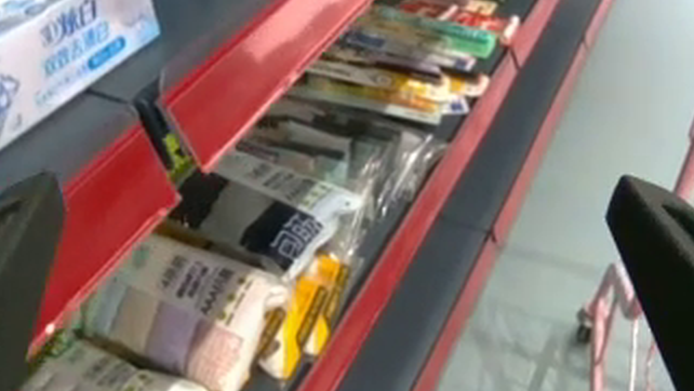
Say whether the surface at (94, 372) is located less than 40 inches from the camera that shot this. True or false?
True
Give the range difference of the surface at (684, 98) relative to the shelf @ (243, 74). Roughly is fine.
67 inches
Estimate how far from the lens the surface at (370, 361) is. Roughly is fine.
46 inches
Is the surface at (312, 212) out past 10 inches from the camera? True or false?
True
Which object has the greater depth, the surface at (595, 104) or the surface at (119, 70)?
The surface at (595, 104)
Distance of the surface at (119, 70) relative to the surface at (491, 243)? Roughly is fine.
47 inches
